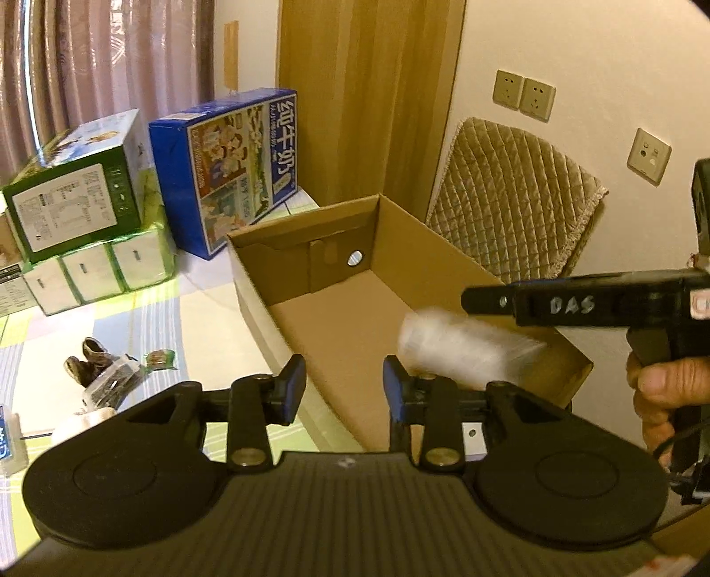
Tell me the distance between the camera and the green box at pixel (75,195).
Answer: 31.3 cm
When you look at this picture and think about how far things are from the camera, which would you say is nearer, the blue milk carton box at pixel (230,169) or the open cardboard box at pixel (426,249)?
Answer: the open cardboard box
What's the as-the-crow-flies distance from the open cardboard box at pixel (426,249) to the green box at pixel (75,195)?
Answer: 46.2 cm
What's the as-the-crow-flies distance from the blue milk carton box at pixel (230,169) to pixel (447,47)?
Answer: 66.2 cm
